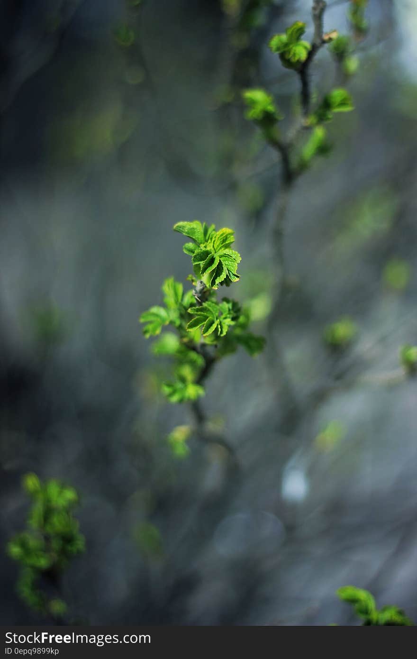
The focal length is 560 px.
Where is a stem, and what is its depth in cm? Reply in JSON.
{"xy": [201, 380], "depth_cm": 19.7}
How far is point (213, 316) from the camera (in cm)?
16.0
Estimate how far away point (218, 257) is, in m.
0.152
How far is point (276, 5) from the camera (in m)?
0.286
